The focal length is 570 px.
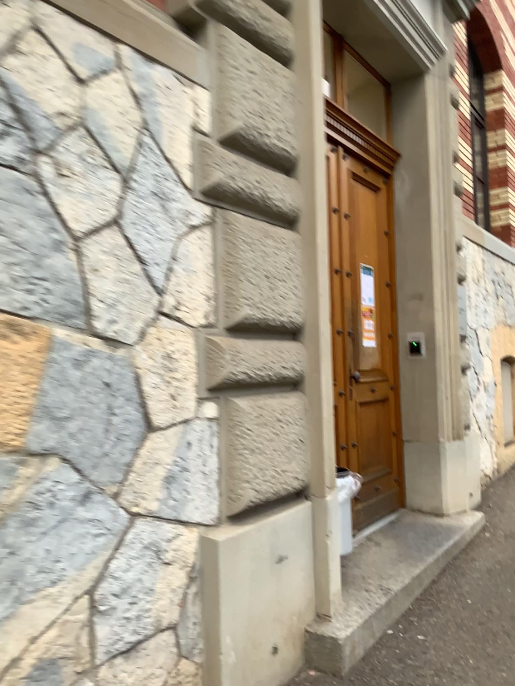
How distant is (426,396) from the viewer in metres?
4.32

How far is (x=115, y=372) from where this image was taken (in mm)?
1899

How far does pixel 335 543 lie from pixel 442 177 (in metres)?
2.96

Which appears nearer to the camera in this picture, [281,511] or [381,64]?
[281,511]

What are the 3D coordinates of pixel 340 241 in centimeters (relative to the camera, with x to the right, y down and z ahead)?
(57, -64, 382)

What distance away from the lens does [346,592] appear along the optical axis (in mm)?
2889

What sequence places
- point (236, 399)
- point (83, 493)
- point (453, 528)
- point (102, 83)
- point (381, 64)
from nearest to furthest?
point (83, 493), point (102, 83), point (236, 399), point (453, 528), point (381, 64)

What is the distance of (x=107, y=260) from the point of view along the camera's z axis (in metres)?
1.90

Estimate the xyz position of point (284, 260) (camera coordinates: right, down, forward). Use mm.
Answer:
(127, -343, 2574)

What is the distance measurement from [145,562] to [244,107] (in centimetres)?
188

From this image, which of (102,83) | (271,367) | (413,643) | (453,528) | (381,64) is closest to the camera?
(102,83)

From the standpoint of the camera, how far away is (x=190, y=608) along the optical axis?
2.09m

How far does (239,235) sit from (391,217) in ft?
8.01

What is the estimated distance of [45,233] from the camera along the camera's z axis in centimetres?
171

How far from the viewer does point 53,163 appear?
1.75 meters

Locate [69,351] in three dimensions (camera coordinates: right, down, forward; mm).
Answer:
(-578, 48, 1757)

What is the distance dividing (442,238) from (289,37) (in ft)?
7.45

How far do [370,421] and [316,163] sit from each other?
6.99 feet

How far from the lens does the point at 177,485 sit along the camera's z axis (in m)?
2.09

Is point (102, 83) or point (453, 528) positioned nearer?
point (102, 83)

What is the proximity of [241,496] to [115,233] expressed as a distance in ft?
3.76

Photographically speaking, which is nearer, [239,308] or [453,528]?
[239,308]

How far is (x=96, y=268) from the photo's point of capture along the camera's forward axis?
186cm
